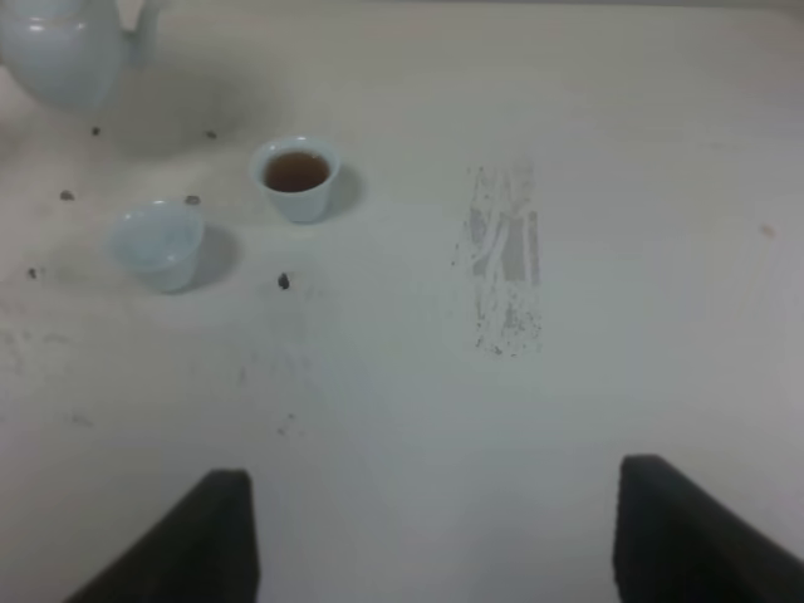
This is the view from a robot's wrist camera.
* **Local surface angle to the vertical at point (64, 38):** 26 degrees
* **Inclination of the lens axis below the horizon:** 51 degrees
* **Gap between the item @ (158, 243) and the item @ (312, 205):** 0.043 m
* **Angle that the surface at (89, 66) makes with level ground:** 88 degrees
